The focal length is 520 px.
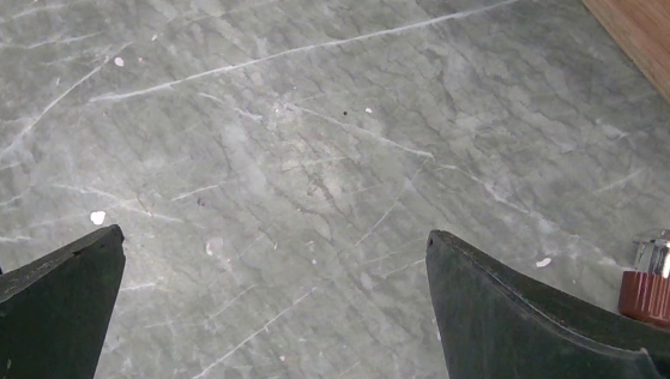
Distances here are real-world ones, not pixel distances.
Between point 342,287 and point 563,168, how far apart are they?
0.460 ft

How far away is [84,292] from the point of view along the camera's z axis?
11.8 centimetres

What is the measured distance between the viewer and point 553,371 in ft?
0.263

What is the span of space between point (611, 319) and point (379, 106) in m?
0.242

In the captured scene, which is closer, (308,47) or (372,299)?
(372,299)

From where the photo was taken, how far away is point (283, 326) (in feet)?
0.970

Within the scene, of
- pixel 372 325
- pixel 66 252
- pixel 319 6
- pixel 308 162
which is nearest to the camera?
pixel 66 252

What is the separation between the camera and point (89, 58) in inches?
13.50

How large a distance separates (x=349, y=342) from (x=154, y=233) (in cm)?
13.4

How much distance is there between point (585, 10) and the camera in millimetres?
318

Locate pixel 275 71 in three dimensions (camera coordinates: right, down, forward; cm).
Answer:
(-3.9, -7.5, 32.8)

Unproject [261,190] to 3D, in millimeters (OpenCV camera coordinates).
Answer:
(-45, 0, 313)

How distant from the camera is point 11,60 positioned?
34.9 centimetres

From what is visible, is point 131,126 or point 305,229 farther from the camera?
point 131,126

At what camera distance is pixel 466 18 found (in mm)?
324

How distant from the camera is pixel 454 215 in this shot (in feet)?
0.985

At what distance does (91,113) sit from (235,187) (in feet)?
0.378

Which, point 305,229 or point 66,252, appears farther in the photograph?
point 305,229

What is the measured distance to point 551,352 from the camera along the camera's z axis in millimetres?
81

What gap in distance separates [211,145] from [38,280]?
22.9 centimetres

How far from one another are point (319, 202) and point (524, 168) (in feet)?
0.385

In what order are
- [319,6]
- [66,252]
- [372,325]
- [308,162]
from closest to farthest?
[66,252], [372,325], [308,162], [319,6]

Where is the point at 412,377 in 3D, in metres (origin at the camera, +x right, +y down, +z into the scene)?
(0.041, 0.100, 0.285)
